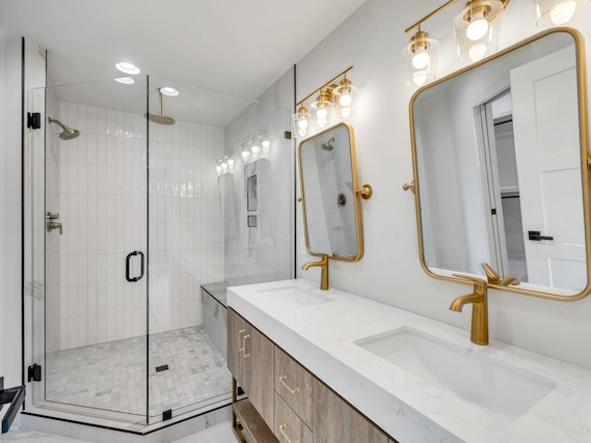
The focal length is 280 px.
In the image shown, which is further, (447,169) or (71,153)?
(71,153)

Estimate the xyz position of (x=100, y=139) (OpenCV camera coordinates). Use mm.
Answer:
(-1869, -782, 2629)

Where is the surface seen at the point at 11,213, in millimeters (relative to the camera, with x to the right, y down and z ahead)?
(-1880, -54, 1802)

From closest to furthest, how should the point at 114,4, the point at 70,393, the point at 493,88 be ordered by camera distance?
the point at 493,88 < the point at 114,4 < the point at 70,393

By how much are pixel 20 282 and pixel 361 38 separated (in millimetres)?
2636

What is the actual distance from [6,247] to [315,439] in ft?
7.20

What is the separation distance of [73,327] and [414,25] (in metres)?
3.40

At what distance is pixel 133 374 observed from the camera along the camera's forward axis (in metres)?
2.14

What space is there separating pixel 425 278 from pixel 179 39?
2.05m

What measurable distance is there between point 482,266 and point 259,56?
6.34 feet

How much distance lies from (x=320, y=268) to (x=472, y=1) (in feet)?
4.92

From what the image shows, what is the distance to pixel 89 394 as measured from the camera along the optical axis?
1.93 meters

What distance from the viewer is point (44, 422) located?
1.72 meters

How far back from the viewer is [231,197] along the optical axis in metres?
2.37

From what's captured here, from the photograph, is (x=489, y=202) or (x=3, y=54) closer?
(x=489, y=202)

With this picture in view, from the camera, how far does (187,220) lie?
7.57 feet

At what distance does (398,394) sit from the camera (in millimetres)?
709

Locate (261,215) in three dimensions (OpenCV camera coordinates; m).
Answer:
(-0.29, -0.05, 2.32)

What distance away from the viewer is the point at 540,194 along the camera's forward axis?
931 mm

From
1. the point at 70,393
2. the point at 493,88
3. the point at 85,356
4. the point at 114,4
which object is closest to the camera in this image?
the point at 493,88

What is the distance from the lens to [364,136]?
157 centimetres

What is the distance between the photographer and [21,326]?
5.95 ft
